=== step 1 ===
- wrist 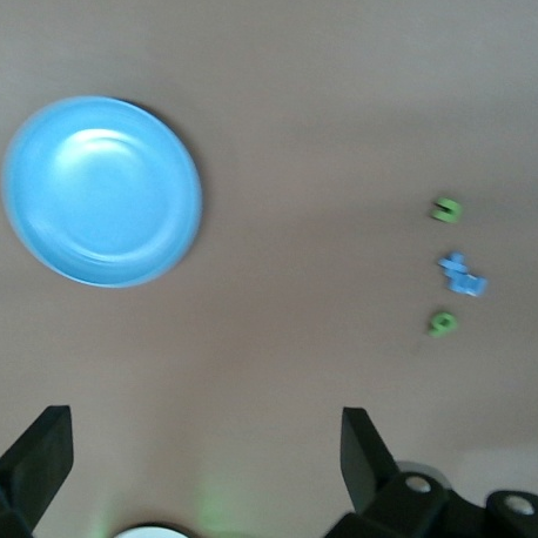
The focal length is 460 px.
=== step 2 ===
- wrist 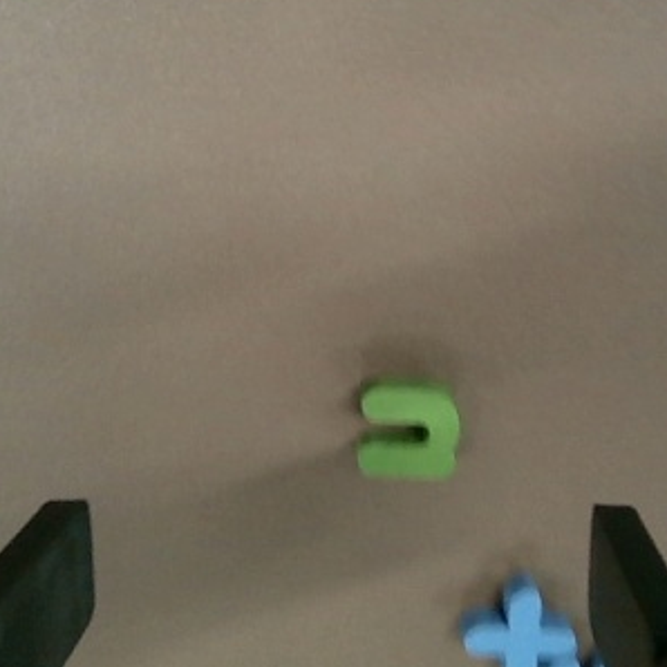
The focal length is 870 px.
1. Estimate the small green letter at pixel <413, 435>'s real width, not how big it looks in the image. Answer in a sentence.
Side to side, the width of the small green letter at pixel <413, 435> is about 2.4cm.
